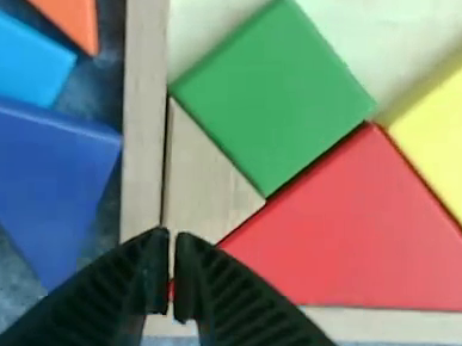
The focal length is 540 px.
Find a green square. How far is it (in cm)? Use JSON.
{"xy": [271, 90], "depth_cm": 12.3}
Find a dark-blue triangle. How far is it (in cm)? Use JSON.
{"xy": [19, 160], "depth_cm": 11.8}
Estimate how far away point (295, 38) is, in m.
0.12
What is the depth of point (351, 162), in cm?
12.9
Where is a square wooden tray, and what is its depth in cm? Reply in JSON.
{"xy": [145, 37], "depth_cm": 12.1}
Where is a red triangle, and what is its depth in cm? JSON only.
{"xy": [369, 239], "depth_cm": 13.4}
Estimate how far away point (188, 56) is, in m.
0.13
